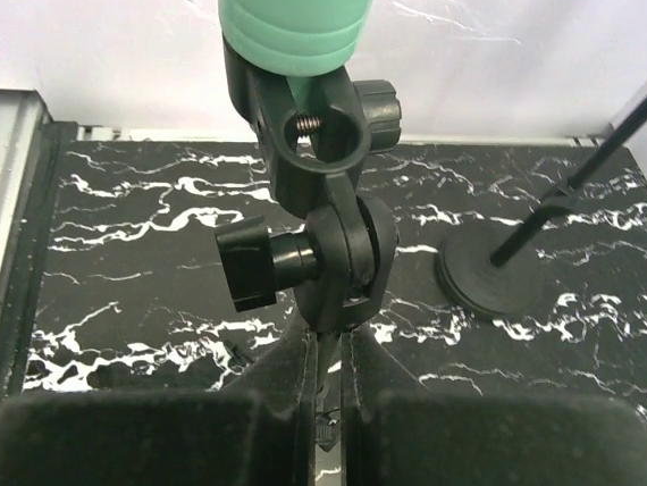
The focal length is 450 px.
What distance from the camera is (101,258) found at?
0.412 m

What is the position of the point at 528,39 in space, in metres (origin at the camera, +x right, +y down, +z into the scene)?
(0.231, -0.230, 0.497)

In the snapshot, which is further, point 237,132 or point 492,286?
point 237,132

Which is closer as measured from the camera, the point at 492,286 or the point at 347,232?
the point at 347,232

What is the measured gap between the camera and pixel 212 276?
0.419 metres

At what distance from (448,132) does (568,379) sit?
35.3 centimetres

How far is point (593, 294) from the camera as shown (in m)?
0.472

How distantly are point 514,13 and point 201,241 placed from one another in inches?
15.85

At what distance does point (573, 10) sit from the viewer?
0.473 metres

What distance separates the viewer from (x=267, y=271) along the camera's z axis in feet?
0.294

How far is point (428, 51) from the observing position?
0.498 meters

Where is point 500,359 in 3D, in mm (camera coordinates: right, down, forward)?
(169, 112, 418)

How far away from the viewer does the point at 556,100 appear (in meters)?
0.588

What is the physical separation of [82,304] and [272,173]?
1.168 ft

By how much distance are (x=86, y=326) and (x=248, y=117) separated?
338 mm

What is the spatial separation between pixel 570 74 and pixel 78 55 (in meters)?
0.564

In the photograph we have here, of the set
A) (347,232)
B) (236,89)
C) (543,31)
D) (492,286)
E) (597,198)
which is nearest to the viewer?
(347,232)

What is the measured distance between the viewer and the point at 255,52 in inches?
3.76

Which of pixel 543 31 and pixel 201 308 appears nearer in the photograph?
pixel 201 308

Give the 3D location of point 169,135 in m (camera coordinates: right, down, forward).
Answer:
(-0.171, -0.119, 0.503)

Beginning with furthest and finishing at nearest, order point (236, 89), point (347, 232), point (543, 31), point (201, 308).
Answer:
point (543, 31)
point (201, 308)
point (236, 89)
point (347, 232)

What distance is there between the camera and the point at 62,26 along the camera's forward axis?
1.407ft

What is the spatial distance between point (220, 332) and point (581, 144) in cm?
56.1
